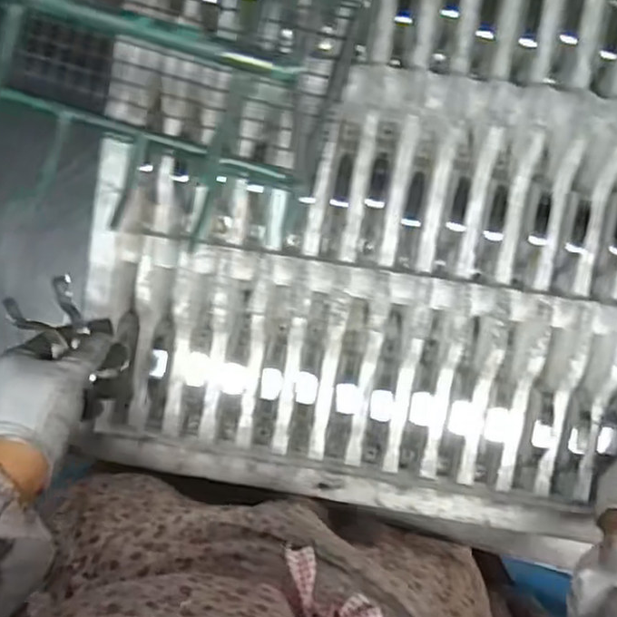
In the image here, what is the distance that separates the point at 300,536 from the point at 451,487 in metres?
0.210

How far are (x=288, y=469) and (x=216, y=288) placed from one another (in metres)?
0.168

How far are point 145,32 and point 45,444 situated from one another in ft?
0.916

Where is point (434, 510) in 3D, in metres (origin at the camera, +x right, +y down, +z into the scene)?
(0.107, 0.176, 0.602)

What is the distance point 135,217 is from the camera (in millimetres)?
622

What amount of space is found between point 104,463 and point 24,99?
0.363m

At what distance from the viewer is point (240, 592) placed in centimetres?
37.3

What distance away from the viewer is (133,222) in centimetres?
61.6

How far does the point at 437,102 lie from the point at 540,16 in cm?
12.0

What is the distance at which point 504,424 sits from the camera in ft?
2.070

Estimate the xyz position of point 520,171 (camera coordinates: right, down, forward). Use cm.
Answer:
(17.7, -11.1, 62.5)

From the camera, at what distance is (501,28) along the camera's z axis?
635mm

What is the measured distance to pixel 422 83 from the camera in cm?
61.1

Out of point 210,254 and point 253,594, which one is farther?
point 210,254

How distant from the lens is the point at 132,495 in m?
0.541

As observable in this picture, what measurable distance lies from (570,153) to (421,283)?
160 mm

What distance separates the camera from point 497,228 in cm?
64.0

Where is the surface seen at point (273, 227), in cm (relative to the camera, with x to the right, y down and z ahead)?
(-3.2, -6.8, 64.0)

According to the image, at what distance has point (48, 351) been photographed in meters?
0.489
